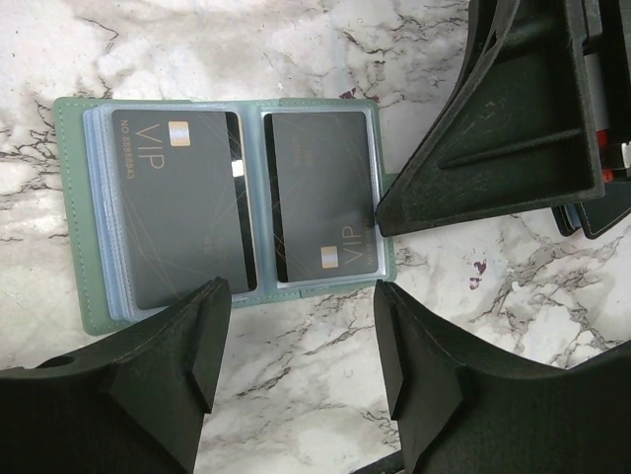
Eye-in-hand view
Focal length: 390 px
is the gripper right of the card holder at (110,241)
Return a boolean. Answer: True
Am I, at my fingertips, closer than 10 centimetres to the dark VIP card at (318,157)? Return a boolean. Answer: True
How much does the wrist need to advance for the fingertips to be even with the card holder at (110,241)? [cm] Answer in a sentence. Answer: The forward offset of the card holder at (110,241) from the gripper's fingertips along the tool axis is 2.4 centimetres.
